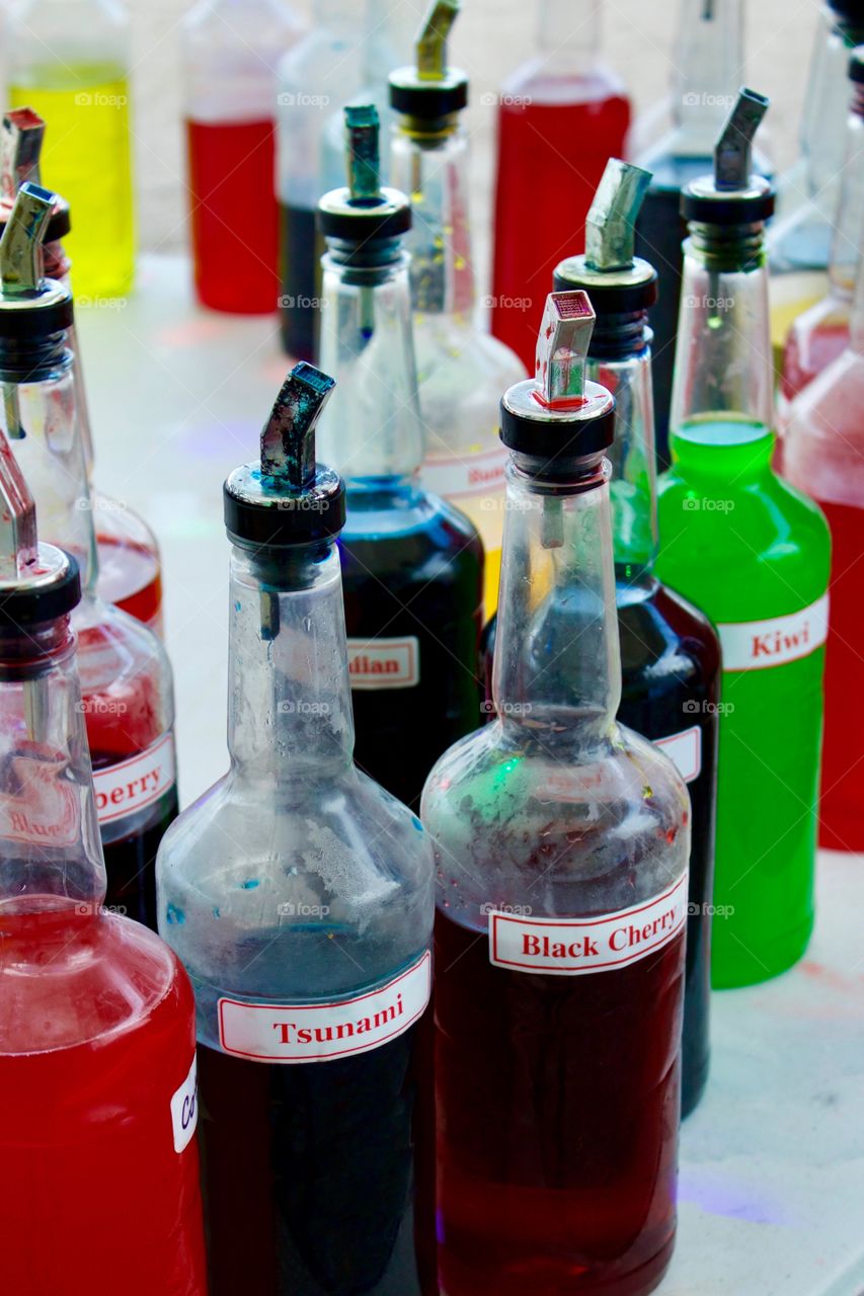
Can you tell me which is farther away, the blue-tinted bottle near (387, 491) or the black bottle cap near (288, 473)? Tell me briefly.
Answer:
The blue-tinted bottle.
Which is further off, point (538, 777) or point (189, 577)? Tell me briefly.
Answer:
Point (189, 577), it's more distant.
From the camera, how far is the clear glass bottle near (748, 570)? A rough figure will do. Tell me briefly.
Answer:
Close to 1172 millimetres.
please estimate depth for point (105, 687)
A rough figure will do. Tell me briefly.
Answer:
Roughly 1082 millimetres.
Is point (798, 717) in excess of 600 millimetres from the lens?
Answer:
yes
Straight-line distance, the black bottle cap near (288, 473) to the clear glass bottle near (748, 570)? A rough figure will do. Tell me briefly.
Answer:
My estimate is 322 millimetres.
